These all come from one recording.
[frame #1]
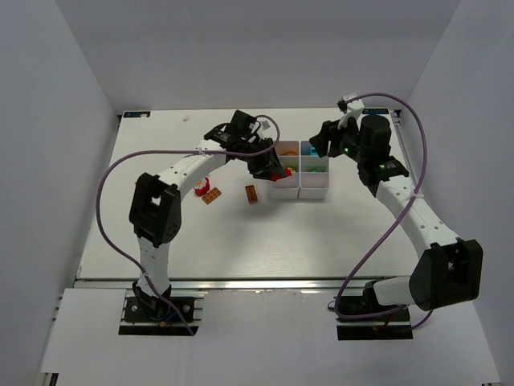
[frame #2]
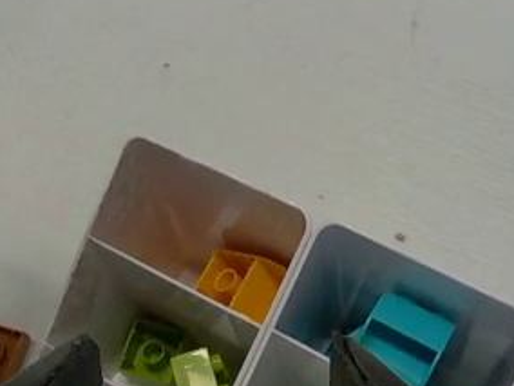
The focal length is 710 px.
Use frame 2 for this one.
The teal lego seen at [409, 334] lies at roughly 11in from the camera.
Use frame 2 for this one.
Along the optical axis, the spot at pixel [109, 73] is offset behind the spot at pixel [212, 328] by 7in.
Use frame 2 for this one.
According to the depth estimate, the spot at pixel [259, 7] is 21in from the camera.
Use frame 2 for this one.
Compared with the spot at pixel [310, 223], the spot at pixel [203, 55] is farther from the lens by 9in.
